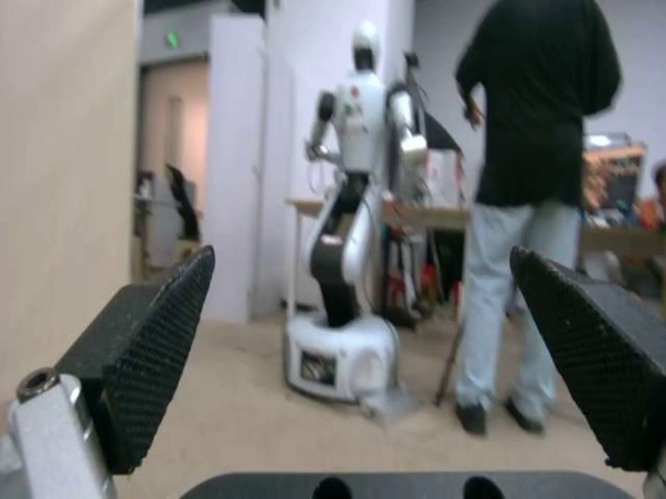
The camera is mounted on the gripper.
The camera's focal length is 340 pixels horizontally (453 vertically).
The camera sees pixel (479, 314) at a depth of 1.35 meters.
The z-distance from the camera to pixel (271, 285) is 2.78 meters.
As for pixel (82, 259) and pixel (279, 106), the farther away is pixel (279, 106).
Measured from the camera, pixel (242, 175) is 2.42 meters away.
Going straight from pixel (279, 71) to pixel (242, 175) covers 0.77 meters.
